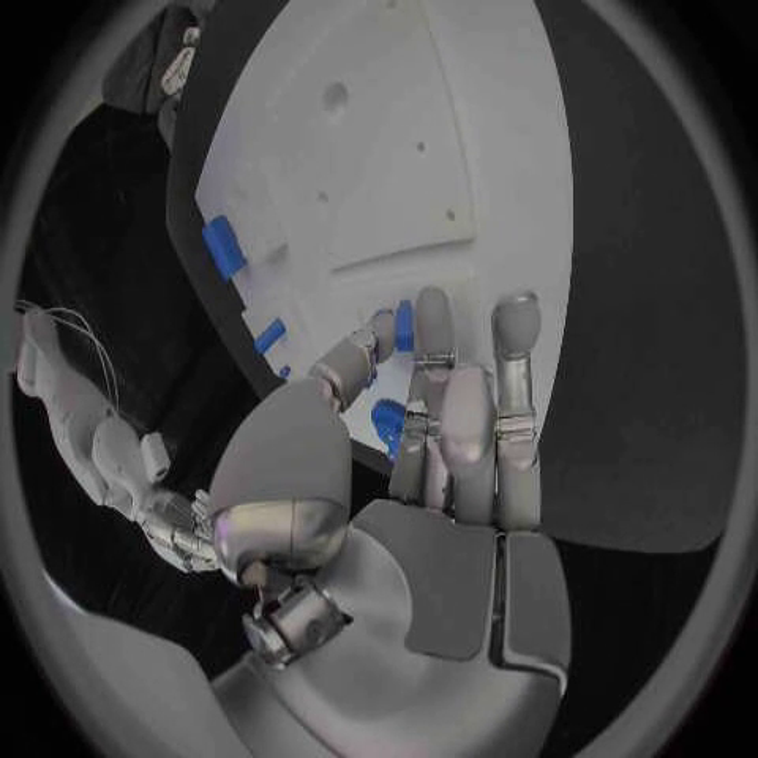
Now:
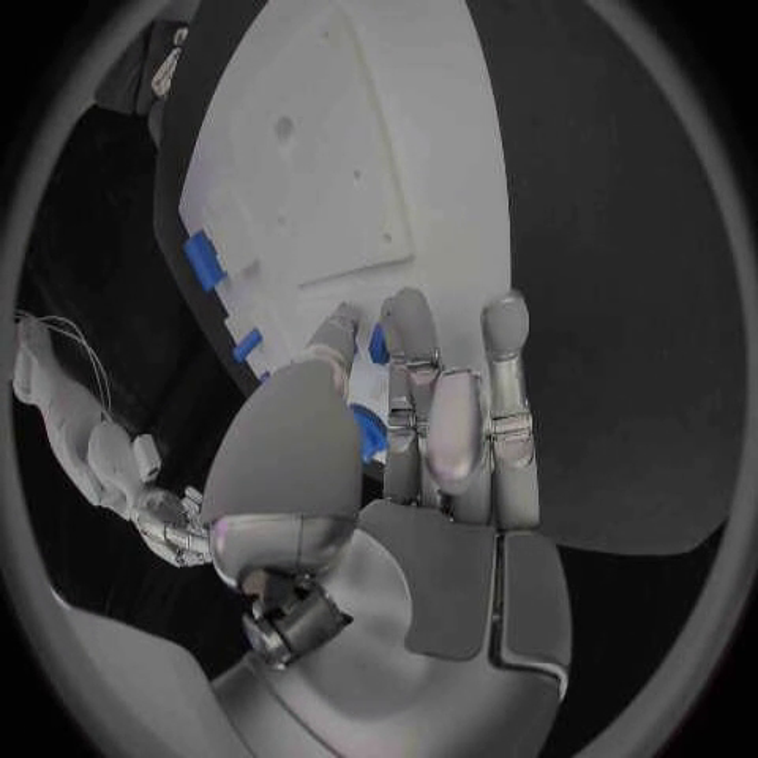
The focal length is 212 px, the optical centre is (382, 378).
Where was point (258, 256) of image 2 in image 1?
[287, 240]
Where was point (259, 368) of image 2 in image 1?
[278, 364]
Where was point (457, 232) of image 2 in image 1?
[520, 217]
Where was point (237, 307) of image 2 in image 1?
[258, 297]
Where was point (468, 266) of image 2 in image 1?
[529, 251]
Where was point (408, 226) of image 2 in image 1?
[470, 206]
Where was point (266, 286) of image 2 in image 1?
[294, 273]
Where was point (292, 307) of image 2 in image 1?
[324, 294]
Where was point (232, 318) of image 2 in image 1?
[251, 309]
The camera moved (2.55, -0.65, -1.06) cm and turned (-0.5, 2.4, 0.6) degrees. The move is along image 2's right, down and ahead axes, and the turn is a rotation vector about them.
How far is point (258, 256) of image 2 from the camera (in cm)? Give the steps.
Match in image 1: (287, 240)
Lens distortion: too large to triangulate
Estimated depth: about 16.4 cm
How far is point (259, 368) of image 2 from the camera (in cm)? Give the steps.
Match in image 1: (278, 364)
Lens distortion: too large to triangulate
Estimated depth: about 30.8 cm
